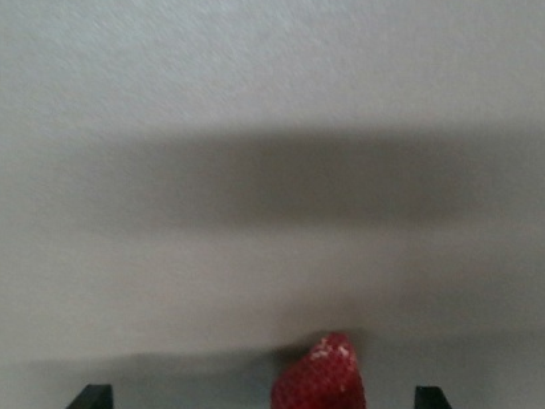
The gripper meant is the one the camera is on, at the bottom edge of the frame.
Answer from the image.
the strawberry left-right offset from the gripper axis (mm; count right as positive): +16
